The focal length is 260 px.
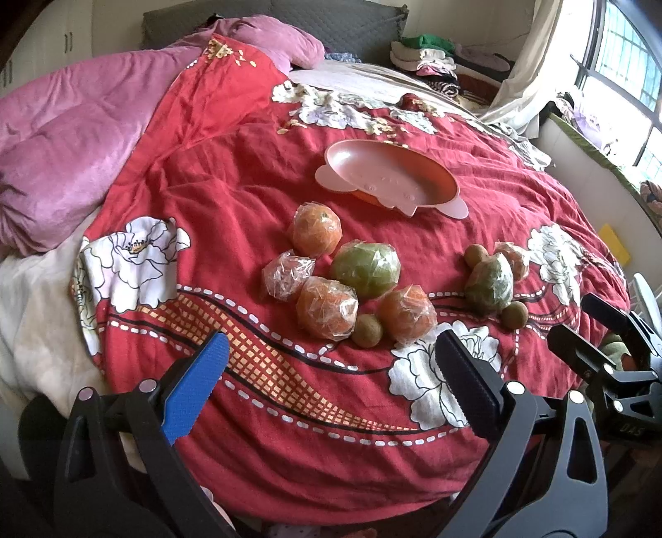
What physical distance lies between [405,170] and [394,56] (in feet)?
6.338

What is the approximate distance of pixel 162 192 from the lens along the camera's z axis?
0.222m

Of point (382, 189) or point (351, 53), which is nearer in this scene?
point (382, 189)

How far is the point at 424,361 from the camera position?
0.502 ft

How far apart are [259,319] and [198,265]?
6.2 cm

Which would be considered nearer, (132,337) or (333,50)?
(132,337)

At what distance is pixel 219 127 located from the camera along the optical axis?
33.2 cm

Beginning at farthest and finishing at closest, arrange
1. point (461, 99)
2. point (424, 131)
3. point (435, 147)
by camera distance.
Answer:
point (461, 99) → point (424, 131) → point (435, 147)

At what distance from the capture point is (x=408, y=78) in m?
1.136

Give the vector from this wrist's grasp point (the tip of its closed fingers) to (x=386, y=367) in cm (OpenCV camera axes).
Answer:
(3.5, 2.9, 1.7)

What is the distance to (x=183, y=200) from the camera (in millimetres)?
201

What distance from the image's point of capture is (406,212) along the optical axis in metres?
0.215

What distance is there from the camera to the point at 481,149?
15.79 inches

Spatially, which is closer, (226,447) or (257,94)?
(226,447)

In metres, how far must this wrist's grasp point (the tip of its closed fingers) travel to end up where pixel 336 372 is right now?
0.032

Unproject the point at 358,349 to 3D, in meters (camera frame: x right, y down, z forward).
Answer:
(0.018, 0.054, 0.156)

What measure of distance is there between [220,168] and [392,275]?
0.226m

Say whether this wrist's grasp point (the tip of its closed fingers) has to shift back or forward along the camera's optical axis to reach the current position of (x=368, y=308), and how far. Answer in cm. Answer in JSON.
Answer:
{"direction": "forward", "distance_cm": 4.6}

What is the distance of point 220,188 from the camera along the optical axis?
22.3 centimetres

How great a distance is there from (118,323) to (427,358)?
21.6 centimetres

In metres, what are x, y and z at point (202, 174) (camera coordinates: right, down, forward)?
(-0.139, -0.098, 0.239)

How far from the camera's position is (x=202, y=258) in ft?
0.555

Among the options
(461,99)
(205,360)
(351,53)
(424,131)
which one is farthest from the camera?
(351,53)

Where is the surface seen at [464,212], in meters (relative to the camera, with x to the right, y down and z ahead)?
(0.135, -0.054, 0.230)

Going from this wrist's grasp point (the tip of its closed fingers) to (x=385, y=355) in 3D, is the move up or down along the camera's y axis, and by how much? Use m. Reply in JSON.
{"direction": "down", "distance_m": 0.024}

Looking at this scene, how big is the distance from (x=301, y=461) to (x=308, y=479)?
14 millimetres

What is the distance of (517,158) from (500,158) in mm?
124
